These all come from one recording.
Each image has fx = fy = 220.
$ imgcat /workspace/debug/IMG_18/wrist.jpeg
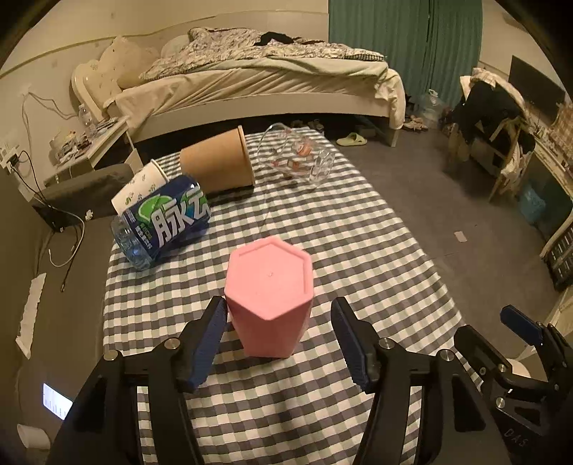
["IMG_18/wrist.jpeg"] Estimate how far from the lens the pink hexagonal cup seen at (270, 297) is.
11.0 cm.
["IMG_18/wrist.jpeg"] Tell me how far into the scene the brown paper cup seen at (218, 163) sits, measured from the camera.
25.2 cm.
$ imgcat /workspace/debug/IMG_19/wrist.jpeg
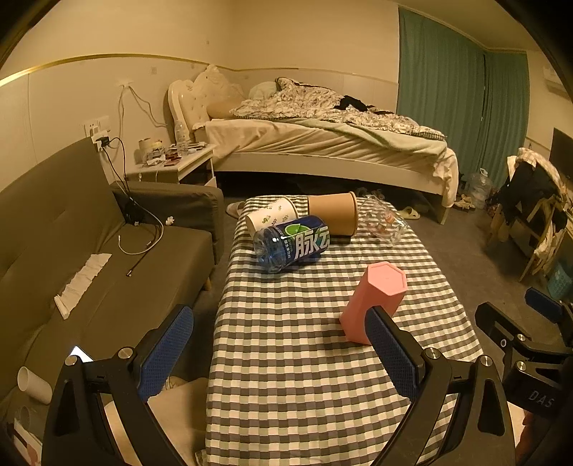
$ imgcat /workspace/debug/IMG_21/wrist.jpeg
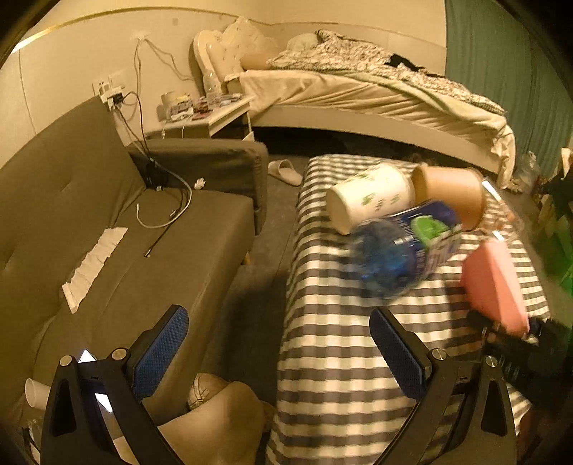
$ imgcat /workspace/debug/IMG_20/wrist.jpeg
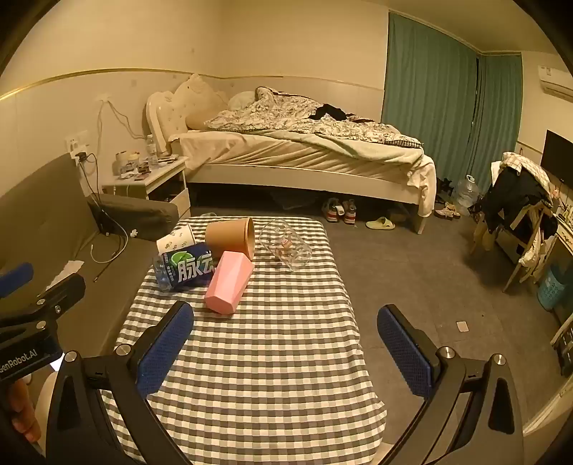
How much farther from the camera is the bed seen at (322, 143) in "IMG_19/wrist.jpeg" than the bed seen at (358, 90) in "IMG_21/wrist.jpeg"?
36.7 cm.
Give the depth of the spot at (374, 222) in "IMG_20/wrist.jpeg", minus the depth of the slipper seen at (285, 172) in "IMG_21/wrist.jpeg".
36.7 cm.
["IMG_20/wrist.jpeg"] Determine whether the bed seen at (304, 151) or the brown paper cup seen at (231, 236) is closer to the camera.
The brown paper cup.
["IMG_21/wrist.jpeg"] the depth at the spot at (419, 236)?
14.8 cm.
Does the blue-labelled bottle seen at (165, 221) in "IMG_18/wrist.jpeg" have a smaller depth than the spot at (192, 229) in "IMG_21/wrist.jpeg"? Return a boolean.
True
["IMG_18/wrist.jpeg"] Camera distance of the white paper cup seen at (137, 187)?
23.5 cm.
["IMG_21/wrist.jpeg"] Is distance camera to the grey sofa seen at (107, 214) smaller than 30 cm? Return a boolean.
False
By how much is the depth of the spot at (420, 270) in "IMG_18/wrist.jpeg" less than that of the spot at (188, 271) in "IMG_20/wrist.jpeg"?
13.7 cm.
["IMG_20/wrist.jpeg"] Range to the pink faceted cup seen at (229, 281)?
33.9 cm.
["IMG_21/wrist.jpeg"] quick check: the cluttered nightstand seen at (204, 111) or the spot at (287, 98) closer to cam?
The cluttered nightstand seen at (204, 111).
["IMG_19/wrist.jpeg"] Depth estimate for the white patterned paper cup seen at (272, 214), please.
38.1 cm.
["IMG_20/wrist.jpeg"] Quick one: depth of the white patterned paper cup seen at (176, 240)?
40.4 cm.
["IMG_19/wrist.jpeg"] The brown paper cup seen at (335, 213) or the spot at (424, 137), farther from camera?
The spot at (424, 137).
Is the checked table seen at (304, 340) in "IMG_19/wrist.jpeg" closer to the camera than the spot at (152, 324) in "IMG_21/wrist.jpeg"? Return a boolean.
True
